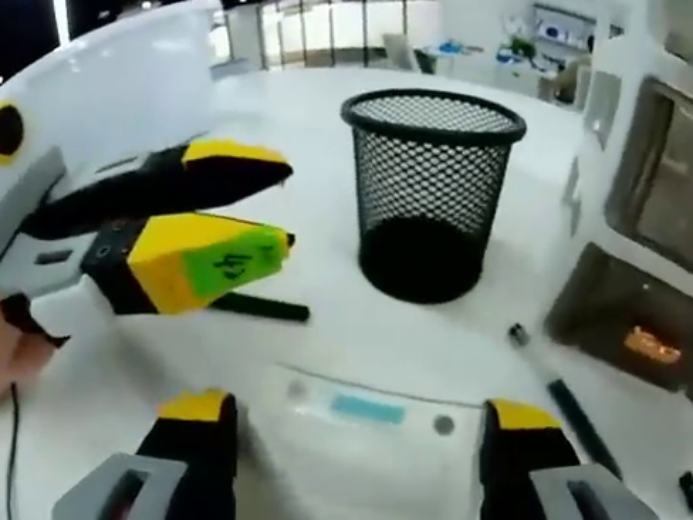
### Distance between the spot at (553,147) and the pale blue label @ (365,409) please
Use cm. Format: JSON
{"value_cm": 44.5}

### What's the distance between the spot at (137,385) and the spot at (135,350) (cm)? Format: JSON
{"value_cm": 2.6}

### distance from the spot at (236,130) to the spot at (195,421) (cm)? Format: JSON
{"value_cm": 48.8}

### Need depth of the pale blue label @ (365,409) from the camera. Use cm. Format: JSON
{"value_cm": 12.1}

### Could you check if the spot at (581,78) is closer to the camera than 63 cm? Format: JSON
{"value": false}

### How far from the camera would you say the spot at (135,350) is (cm)? Format: JSON
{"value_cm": 14.8}

### What's the depth of the spot at (553,147) in this frame (cm)? Format: JSON
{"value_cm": 35.0}

### Estimate the extra distance from the camera to the spot at (594,311) compared with the spot at (195,421). Use cm. Format: JSON
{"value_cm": 2.4}

